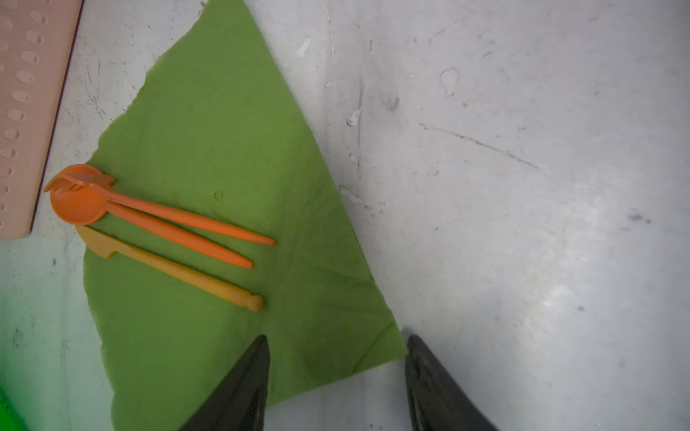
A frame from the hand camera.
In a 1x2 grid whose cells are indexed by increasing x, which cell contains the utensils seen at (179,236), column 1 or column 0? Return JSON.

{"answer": "column 0"}

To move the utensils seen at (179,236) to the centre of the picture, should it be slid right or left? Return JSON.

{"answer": "right"}

